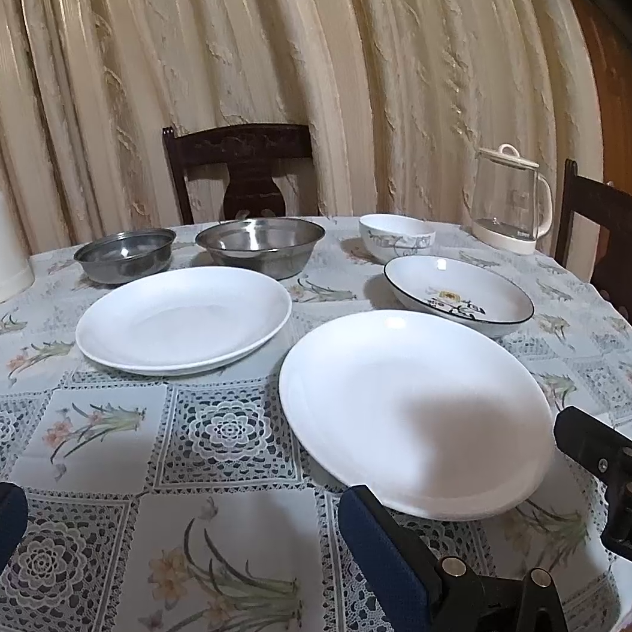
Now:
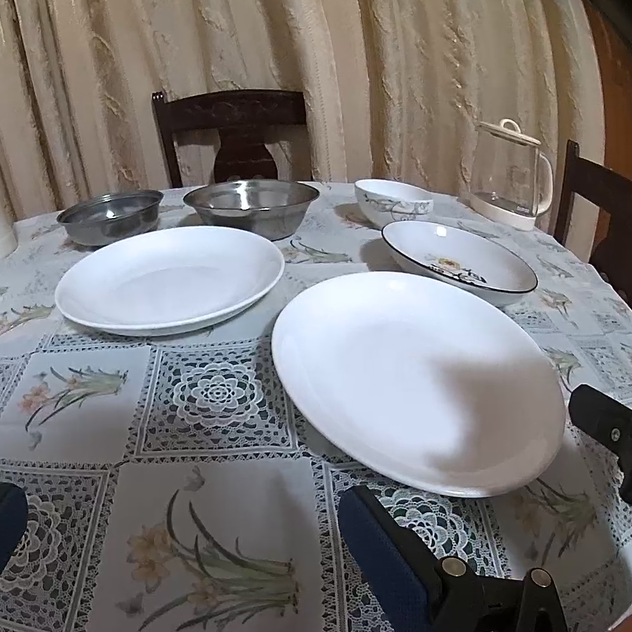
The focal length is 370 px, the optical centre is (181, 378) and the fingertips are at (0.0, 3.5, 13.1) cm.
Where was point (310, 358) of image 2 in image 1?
[315, 395]
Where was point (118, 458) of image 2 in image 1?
[138, 489]
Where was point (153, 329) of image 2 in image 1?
[169, 370]
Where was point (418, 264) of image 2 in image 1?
[418, 301]
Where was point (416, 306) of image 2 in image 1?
[415, 343]
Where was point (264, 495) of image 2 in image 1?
[272, 523]
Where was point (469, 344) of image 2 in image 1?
[464, 377]
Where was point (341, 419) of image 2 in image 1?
[342, 452]
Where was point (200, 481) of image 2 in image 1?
[213, 511]
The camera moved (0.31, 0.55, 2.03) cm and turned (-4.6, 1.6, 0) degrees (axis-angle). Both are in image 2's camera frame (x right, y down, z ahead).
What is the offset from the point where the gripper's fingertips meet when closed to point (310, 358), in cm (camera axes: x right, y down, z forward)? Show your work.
Match in image 1: (315, 395)
Lens distortion: small
With the camera's turn undone = (315, 395) rotated by (4.6, -1.6, 0) degrees = (303, 365)
Disparity in x = 303 − 310 = -7 px, too small to triangulate
Depth by eye ≈ 21.2 cm
Right of the camera ≈ 7.8 cm
Down from the camera ≈ -1.2 cm
From the fingertips = (right, down, depth) − fingertips = (7.8, -1.2, 21.2) − (0.0, 3.5, 13.1) = (7.8, -4.7, 8.1) cm
Between the fingers? no
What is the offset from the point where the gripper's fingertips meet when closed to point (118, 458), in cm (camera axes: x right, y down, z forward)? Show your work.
Match in image 1: (138, 489)
Lens distortion: too large to triangulate
Depth by eye ≈ 19.9 cm
Right of the camera = (x − centre x) × depth / focal length = (118 − 181) × 19.9 / 370 = -3.4 cm
Down from the camera = (y − centre y) × depth / focal length = (458 − 378) × 19.9 / 370 = 4.3 cm
From the fingertips = (right, down, depth) − fingertips = (-3.4, 4.3, 19.9) − (0.0, 3.5, 13.1) = (-3.4, 0.8, 6.8) cm
Between the fingers? no
